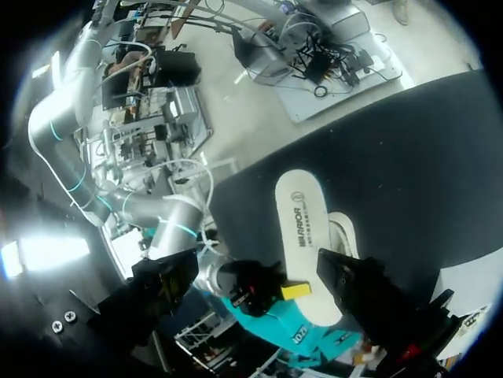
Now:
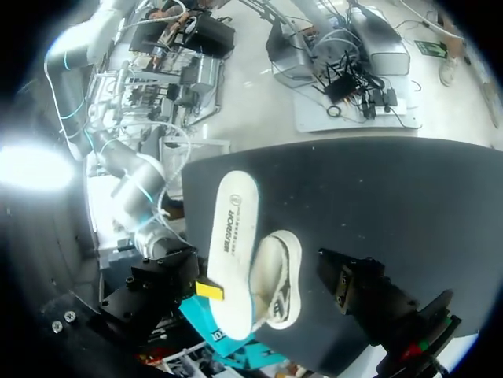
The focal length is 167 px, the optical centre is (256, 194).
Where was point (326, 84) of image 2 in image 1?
[303, 69]
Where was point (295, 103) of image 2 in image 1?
[282, 98]
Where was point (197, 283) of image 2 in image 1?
[283, 288]
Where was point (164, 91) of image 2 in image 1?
[152, 135]
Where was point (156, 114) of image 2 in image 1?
[153, 159]
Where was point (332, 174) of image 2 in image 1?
[355, 147]
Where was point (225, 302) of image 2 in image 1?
[313, 293]
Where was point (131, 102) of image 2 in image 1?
[124, 157]
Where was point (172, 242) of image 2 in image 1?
[235, 265]
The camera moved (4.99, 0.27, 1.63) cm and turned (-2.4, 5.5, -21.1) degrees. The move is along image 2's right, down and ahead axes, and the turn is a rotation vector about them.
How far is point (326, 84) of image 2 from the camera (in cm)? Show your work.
Same point in image 1: (303, 69)
Lens distortion: too large to triangulate
Depth ≈ 75.9 cm
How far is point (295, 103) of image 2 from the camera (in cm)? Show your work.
Same point in image 1: (282, 98)
Lens distortion: too large to triangulate
Depth ≈ 95.3 cm
